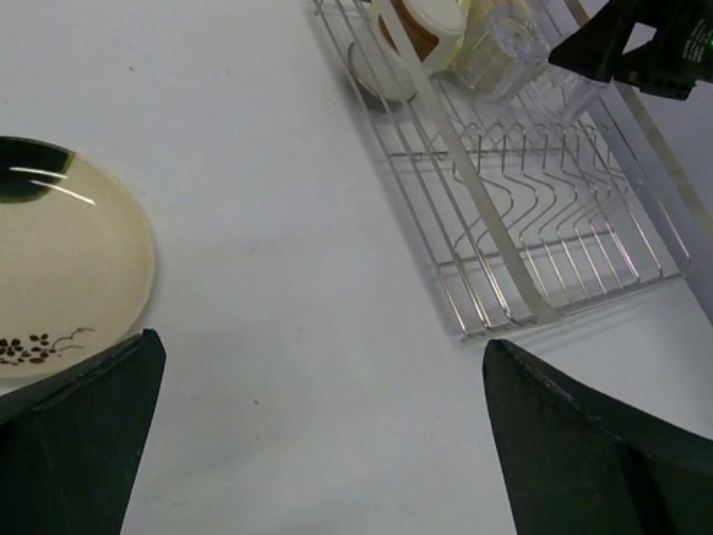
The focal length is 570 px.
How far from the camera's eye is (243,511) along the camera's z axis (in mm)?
329

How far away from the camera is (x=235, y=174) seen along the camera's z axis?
1.423 feet

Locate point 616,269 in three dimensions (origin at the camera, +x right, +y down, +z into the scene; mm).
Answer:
(291, 3, 638)

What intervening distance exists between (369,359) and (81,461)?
32.6cm

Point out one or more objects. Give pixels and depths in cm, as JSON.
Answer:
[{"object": "rack", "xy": [563, 242], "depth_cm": 60.9}]

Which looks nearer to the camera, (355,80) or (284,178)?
(284,178)

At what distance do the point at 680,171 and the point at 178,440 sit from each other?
53.8 centimetres

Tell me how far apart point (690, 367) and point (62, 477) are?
69.1 centimetres

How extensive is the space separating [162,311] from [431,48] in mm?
304

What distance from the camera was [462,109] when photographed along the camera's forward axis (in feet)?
2.018

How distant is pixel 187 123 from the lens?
0.432m

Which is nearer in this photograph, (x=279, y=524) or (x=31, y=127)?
(x=279, y=524)

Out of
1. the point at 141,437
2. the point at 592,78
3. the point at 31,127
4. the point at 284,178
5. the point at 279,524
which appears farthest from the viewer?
the point at 592,78

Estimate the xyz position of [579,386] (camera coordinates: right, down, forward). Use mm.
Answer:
(42, 23, 108)

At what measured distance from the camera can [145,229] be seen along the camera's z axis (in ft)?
1.197

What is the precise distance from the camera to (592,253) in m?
0.627

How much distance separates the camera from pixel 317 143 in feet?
1.614

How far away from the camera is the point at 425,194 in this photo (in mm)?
530
